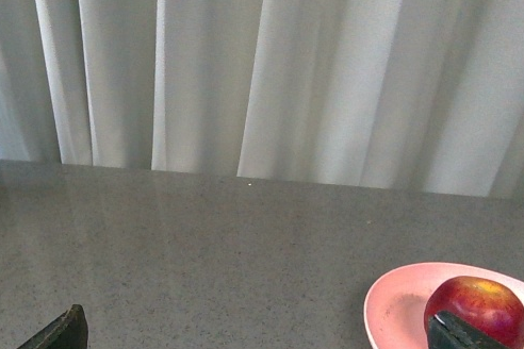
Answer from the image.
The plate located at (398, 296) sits 41 cm from the gripper's fingertips.
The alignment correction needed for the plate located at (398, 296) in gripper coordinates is 19 cm right and 22 cm down.
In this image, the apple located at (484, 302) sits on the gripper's right.
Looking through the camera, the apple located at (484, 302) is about 36 cm away.
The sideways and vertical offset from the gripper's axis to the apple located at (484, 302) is 22 cm right and 16 cm down.
